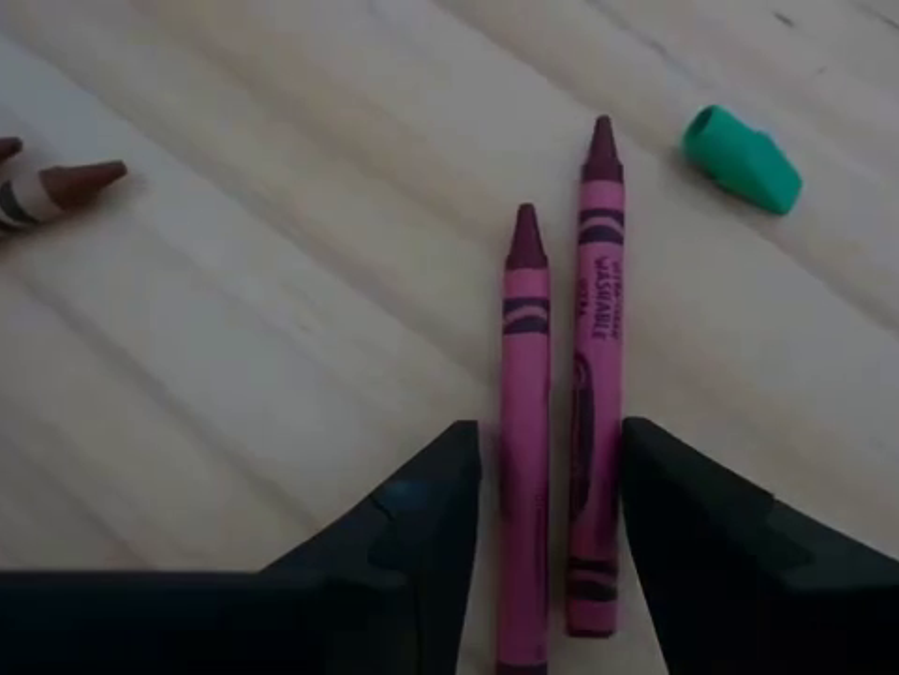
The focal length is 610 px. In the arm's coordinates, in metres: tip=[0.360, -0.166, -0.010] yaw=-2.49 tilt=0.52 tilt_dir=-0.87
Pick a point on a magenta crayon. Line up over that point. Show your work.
Magenta crayon: pixel (527, 270)
Spot straight below the gripper: (553, 443)
Offset right in the image ≈ -0.005 m
Offset up in the image ≈ 0.028 m
Image right, in the arm's axes = (cos(yaw), sin(yaw)) = (cos(-2.49), sin(-2.49)) = (-0.795, -0.606)
Image up, in the arm's axes = (-sin(yaw), cos(yaw)) = (0.606, -0.795)
Move = offset right · image right + offset up · image up = -0.005 · (-0.795, -0.606) + 0.028 · (0.606, -0.795) = (0.021, -0.019) m
Goal = tip + move = (0.360, -0.166) + (0.021, -0.019) = (0.381, -0.185) m
Length of the move = √(0.021² + (-0.019)²) = 0.028 m
Lined up to begin with (within 0.02 m)? 0.028 ≥ 0.02, so no
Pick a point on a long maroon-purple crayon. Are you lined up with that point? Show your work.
Long maroon-purple crayon: pixel (602, 197)
Spot straight below the gripper: (553, 443)
Offset right in the image ≈ 0.008 m
Offset up in the image ≈ 0.040 m
Image right, in the arm's axes = (cos(yaw), sin(yaw)) = (cos(-2.49), sin(-2.49)) = (-0.795, -0.606)
Image up, in the arm's axes = (-sin(yaw), cos(yaw)) = (0.606, -0.795)
Move = offset right · image right + offset up · image up = 0.008 · (-0.795, -0.606) + 0.040 · (0.606, -0.795) = (0.018, -0.037) m
Goal = tip + move = (0.360, -0.166) + (0.018, -0.037) = (0.378, -0.203) m
Length of the move = √(0.018² + (-0.037)²) = 0.041 m
Lined up (within 0.02 m)? 0.041 ≥ 0.02, so no
